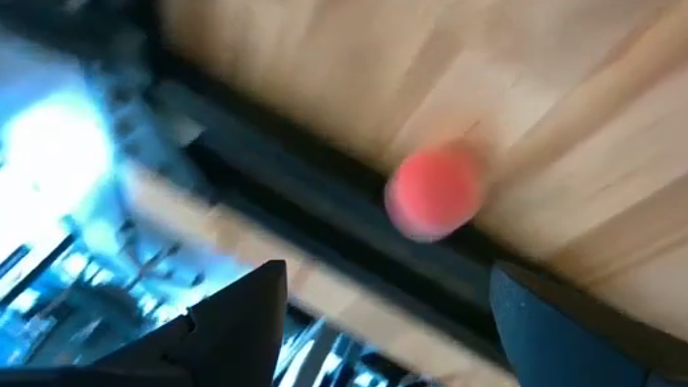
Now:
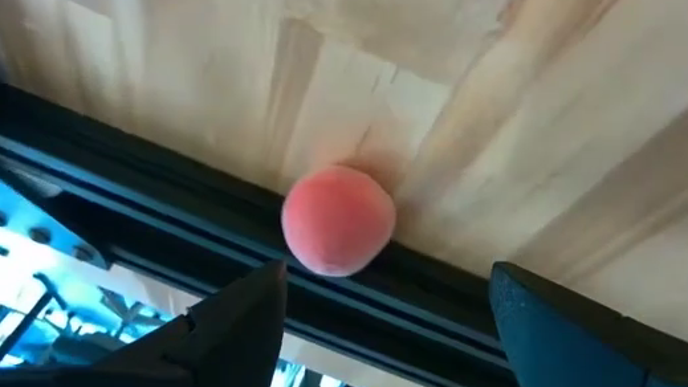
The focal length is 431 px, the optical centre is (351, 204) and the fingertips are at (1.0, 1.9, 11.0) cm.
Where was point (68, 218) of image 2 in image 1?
[193, 161]
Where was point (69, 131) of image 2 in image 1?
[211, 91]
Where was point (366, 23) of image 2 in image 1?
[504, 39]
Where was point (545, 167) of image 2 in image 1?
[618, 171]
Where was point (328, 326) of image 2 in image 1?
[398, 281]
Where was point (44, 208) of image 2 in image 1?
[177, 150]
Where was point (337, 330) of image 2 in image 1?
[405, 286]
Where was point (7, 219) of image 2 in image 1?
[140, 152]
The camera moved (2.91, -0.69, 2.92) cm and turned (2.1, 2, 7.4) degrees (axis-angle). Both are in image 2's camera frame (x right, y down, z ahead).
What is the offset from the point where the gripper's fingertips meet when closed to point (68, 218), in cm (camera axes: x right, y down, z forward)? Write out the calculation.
Same point in image 1: (193, 161)
Lens distortion: small
Without the rotation = (193, 161) rotated by (-2.1, -2, -7.4) degrees = (173, 198)
Shift in x = 173 − 68 = 105 px
Pixels from centre = 173 − 351 = -178 px
Depth = (focal length × move right − pixels from centre × move ahead) / shift = (431 × 2.91 − (-178) × 2.92) / 105 = (1254.21 − (-519.76)) / 105 = 1773.97 / 105 = 16.9 cm
Right of the camera = (x − centre x) × depth / focal length = (68 − 351) × 16.9 / 431 = -11.1 cm
Down from the camera = (y − centre y) × depth / focal length = (218 − 204) × 16.9 / 431 = 0.5 cm
Offset = (right, down, depth) − fingertips = (-11.1, 0.5, 16.9) − (1.0, 1.9, 11.0) = (-12.1, -1.4, 5.9) cm
Is that point where the fingertips would close? no
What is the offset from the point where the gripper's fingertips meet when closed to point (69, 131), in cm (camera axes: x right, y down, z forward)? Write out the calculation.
Same point in image 1: (211, 91)
Lens distortion: small
Without the rotation = (211, 91) rotated by (-2.1, -2, -7.4) degrees = (183, 126)
Shift in x = 183 − 69 = 114 px
Pixels from centre = 183 − 351 = -168 px
Depth = (focal length × move right − pixels from centre × move ahead) / shift = (431 × 2.91 − (-168) × 2.92) / 114 = (1254.21 − (-490.56)) / 114 = 1744.77 / 114 = 15.3 cm
Right of the camera = (x − centre x) × depth / focal length = (69 − 351) × 15.3 / 431 = -10.0 cm
Down from the camera = (y − centre y) × depth / focal length = (131 − 204) × 15.3 / 431 = -2.6 cm
Offset = (right, down, depth) − fingertips = (-10.0, -2.6, 15.3) − (1.0, 1.9, 11.0) = (-11.0, -4.5, 4.3) cm
Is that point where the fingertips would close? no
